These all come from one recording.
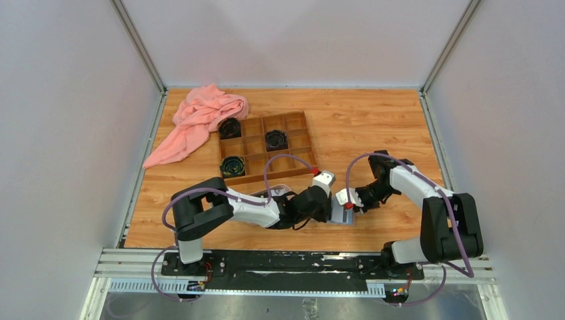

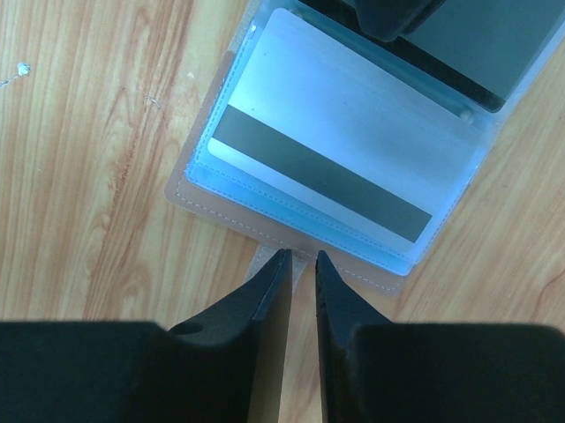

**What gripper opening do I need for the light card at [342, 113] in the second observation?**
5.3 centimeters.

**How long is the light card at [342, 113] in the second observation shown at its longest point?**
8.5 centimeters.

